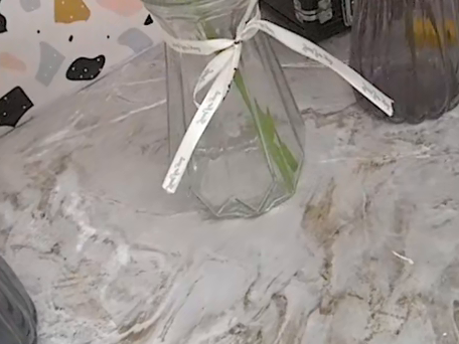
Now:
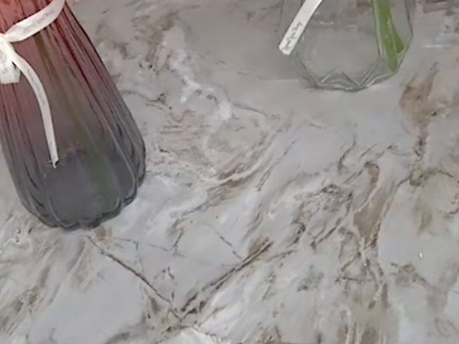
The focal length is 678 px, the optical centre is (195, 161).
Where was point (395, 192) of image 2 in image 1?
[305, 324]
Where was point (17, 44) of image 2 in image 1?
out of view
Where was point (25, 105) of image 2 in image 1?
out of view
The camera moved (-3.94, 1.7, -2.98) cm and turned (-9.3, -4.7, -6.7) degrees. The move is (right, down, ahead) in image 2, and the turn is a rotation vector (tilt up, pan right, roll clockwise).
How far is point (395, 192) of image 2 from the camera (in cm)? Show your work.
In image 1: (305, 324)
Lens distortion: small, but non-square pixels can throw off triangulation
Depth by eye ≈ 47.4 cm
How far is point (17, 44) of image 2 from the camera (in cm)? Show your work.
In image 1: out of view, so can't triangulate
Depth by eye ≈ 40.9 cm
